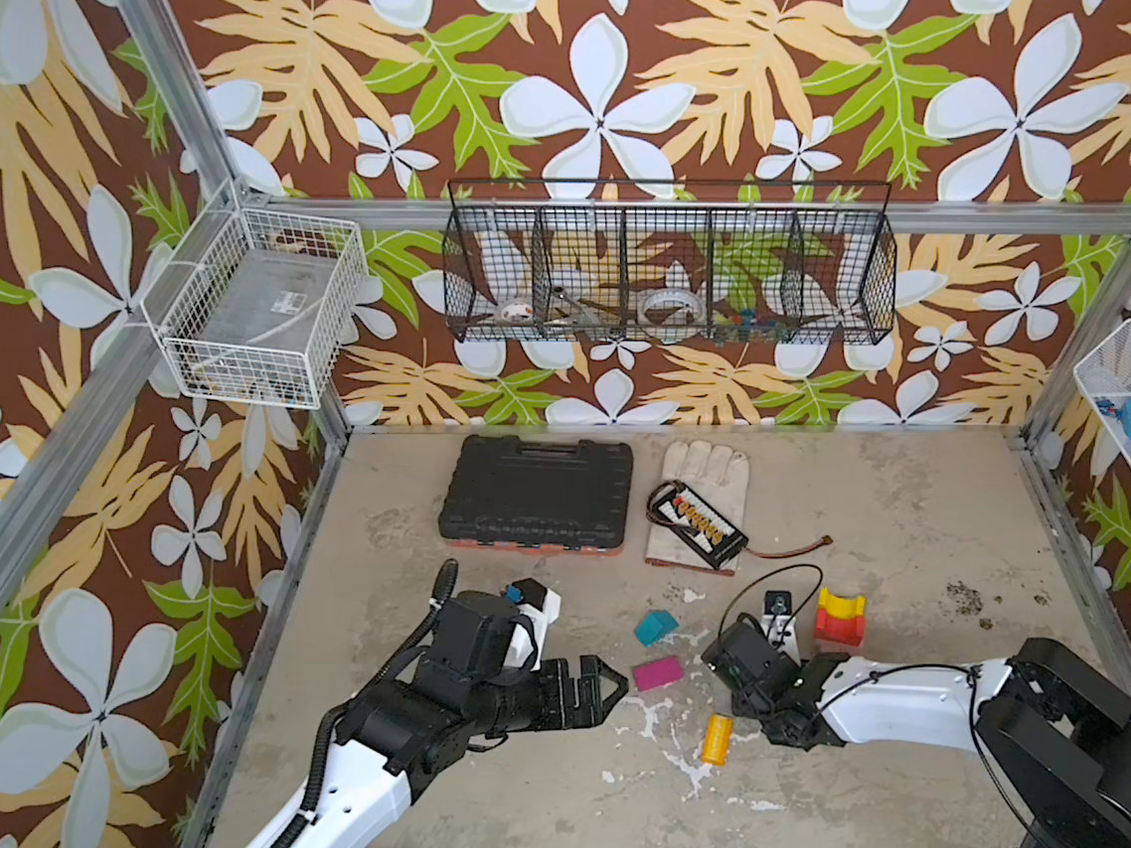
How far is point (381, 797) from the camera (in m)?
0.507
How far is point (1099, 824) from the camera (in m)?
0.458
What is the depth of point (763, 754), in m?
0.888
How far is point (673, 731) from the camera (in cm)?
90.3
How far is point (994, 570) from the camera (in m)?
1.057
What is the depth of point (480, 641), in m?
0.601
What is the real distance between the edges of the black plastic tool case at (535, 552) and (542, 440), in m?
0.204
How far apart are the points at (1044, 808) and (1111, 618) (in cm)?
70.6
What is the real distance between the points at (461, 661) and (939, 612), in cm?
69.7
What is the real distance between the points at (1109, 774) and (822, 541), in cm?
62.2
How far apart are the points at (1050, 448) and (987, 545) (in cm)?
28.9
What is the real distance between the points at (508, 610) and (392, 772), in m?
0.163
